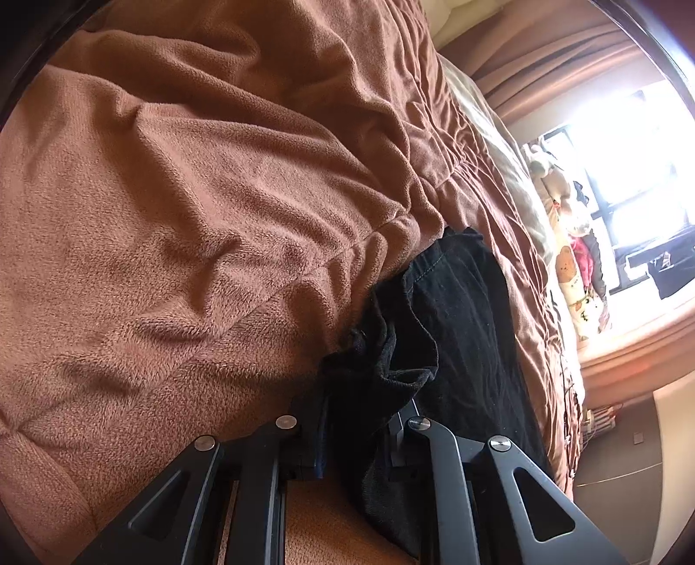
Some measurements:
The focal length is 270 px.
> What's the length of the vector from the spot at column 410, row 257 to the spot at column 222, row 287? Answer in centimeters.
Best guess: 14.0 centimeters.
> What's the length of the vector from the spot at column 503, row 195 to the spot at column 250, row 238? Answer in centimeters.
Best guess: 58.4 centimeters.
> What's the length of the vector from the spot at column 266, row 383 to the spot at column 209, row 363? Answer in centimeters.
Best guess: 2.5 centimeters.
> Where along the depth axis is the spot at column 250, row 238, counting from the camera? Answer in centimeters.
The spot at column 250, row 238 sits about 11.2 centimeters away.
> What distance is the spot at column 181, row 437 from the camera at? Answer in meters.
Around 0.072 meters.
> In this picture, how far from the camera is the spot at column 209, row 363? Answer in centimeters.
Roughly 8.9 centimeters.
